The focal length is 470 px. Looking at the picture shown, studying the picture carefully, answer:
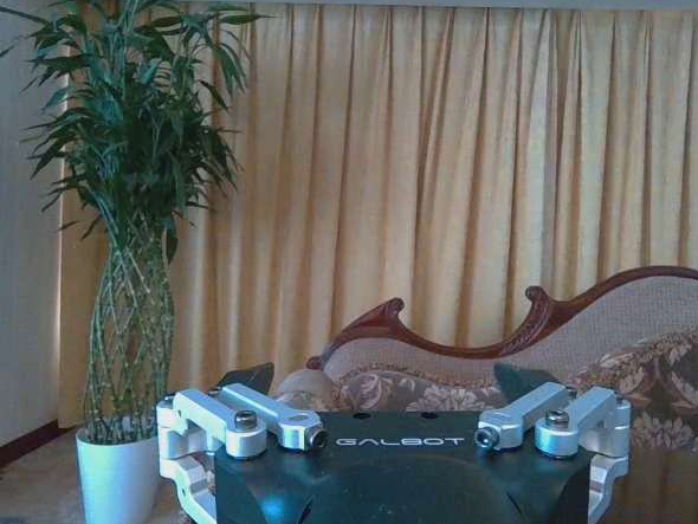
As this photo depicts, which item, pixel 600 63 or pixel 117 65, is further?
pixel 600 63

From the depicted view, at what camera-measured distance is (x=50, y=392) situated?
8.302 feet

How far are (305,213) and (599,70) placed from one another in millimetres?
1671

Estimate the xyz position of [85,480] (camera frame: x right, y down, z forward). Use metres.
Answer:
(-0.976, 0.813, 1.737)

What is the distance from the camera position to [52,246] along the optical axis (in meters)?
2.500

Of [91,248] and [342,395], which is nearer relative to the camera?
[342,395]

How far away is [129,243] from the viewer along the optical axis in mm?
1793

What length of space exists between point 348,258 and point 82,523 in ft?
5.205

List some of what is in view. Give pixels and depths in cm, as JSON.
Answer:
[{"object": "potted plant", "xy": [122, 271], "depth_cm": 179.8}, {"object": "sofa", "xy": [642, 353], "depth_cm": 156.7}]

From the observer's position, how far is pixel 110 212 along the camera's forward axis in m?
1.784

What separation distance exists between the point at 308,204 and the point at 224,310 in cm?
71.4

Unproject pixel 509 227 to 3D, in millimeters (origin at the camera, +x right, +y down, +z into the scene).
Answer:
(814, -174, 2343)

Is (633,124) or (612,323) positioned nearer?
(612,323)

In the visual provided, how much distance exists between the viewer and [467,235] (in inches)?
94.18

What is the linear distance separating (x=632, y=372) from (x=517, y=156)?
1.219 meters

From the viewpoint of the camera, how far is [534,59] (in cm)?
233.2

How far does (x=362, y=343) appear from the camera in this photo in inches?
73.44

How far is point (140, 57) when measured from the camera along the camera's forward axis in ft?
6.237
